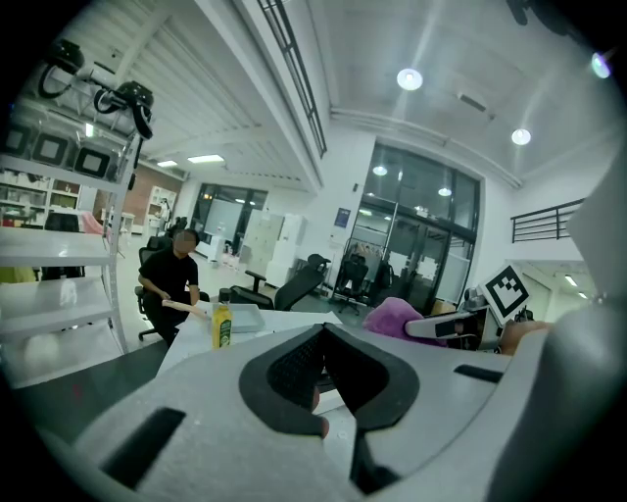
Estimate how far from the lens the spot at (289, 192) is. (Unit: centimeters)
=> approx. 363.0 cm
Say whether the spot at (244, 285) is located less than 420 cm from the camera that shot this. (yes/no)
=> yes
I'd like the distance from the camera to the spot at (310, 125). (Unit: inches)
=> approx. 91.2 in
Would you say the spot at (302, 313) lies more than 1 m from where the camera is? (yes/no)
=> no
